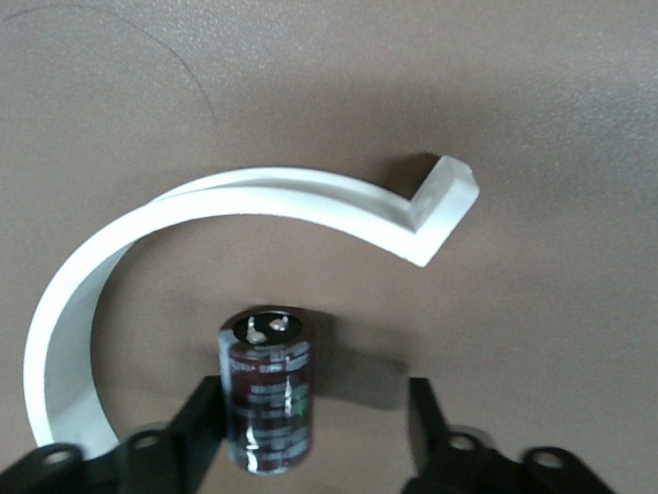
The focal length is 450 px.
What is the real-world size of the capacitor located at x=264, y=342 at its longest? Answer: 52 mm.
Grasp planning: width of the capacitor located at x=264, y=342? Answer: 26 mm.
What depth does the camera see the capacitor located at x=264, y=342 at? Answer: 131 mm.
